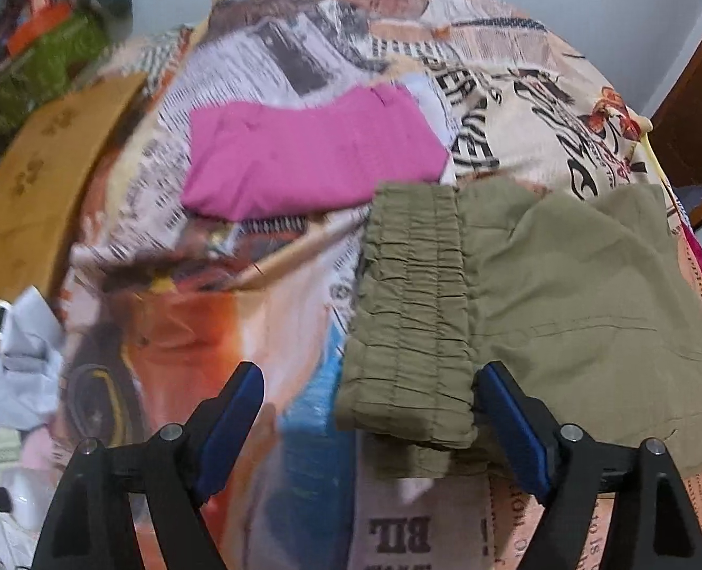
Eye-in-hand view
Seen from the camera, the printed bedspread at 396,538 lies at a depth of 113 mm.
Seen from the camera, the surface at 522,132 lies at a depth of 267 mm.
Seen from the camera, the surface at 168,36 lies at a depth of 535 mm.
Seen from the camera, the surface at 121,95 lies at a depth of 385 mm.
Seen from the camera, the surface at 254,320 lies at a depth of 235 mm.
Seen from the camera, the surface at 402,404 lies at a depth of 104 mm.
